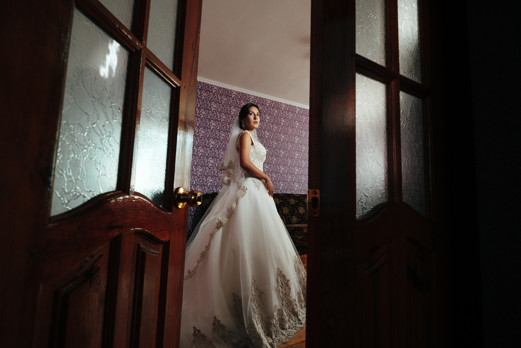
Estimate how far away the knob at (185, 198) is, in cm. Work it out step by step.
Endpoints: (173, 197), (202, 197)
True size: about 8.6 cm
Apparent size = 202 - 173 = 29 px
Focal length: about 220 px
Distance from the camera = focal length * true size / apparent size = 220 * 8.6 / 29 = 65.2 cm
